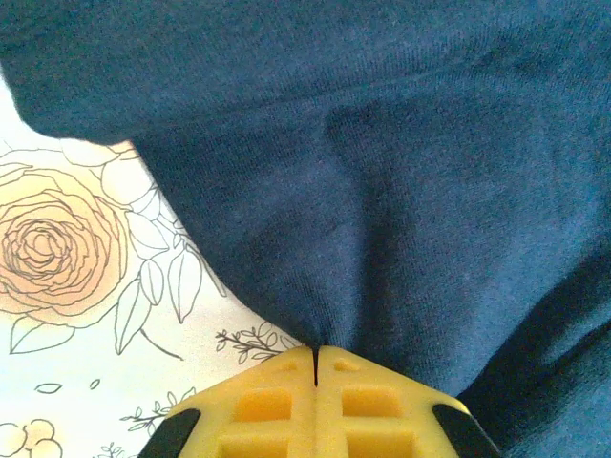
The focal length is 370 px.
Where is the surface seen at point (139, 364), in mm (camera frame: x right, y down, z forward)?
(-42, 33, 91)

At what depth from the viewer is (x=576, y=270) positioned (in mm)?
99

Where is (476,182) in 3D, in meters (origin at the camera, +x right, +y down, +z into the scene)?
(0.042, -0.012, 0.092)

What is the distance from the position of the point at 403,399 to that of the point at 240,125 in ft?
0.222

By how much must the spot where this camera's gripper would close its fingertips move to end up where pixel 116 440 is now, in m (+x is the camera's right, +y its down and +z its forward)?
(-0.051, 0.020, 0.000)

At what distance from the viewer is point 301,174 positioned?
89mm

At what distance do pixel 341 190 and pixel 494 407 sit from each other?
7.1 cm

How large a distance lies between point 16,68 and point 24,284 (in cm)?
4.8

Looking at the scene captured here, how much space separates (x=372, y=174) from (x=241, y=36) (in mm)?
43

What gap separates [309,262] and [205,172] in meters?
0.032

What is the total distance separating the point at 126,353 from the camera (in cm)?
9.1

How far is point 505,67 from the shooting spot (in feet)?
0.302

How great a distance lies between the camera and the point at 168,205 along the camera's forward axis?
0.283 ft

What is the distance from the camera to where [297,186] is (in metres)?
0.089

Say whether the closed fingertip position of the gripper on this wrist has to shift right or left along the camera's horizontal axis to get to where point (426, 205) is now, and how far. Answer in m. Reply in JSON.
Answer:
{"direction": "right", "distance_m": 0.027}

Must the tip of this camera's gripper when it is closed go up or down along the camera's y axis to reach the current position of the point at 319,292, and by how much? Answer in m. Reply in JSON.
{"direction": "up", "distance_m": 0.019}

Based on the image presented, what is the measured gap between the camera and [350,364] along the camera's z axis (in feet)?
0.265

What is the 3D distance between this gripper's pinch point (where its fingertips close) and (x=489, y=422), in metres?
0.049

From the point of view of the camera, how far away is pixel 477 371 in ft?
0.319

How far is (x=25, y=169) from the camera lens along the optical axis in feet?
0.270

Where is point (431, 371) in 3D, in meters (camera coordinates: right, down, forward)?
(0.031, 0.036, 0.092)
